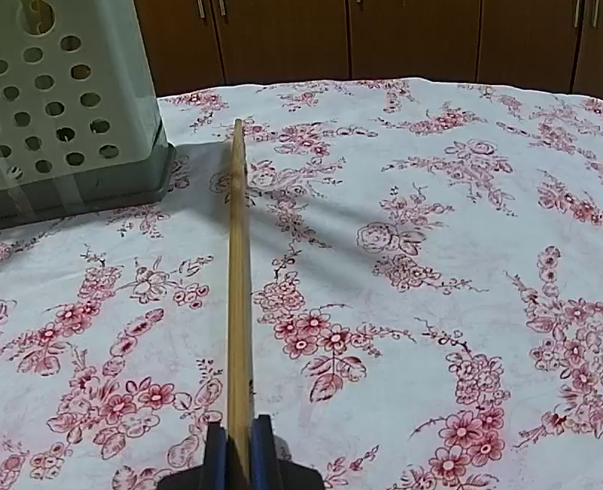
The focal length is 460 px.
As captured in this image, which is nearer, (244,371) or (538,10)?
(244,371)

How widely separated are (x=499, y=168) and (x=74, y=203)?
231 millimetres

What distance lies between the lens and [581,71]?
1.331m

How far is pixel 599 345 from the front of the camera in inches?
5.77

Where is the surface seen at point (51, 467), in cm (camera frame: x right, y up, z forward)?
(-7.8, -6.9, 11.6)

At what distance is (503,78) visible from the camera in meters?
1.375

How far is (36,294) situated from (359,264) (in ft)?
0.461

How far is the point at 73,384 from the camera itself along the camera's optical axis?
0.462 feet

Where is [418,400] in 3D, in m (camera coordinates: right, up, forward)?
(0.038, -0.047, 0.135)

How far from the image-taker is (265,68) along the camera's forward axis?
4.389 ft

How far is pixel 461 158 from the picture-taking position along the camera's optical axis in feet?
0.815

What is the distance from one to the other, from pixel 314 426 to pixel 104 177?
0.159 meters

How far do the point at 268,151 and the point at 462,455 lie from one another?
18.9cm

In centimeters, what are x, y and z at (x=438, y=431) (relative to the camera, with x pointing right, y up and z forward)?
(4.3, -5.4, 12.6)

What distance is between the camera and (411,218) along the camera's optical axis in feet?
0.674

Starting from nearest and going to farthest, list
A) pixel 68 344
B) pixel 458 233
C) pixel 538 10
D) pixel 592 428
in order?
pixel 592 428 → pixel 68 344 → pixel 458 233 → pixel 538 10

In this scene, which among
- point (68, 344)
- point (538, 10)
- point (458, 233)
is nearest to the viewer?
point (68, 344)

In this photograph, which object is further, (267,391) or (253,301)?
(253,301)

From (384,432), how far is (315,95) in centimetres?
24.3

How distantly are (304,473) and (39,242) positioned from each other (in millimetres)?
186

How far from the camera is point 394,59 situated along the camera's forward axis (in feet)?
4.389

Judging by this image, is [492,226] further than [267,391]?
Yes

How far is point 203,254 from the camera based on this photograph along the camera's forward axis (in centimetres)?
19.0
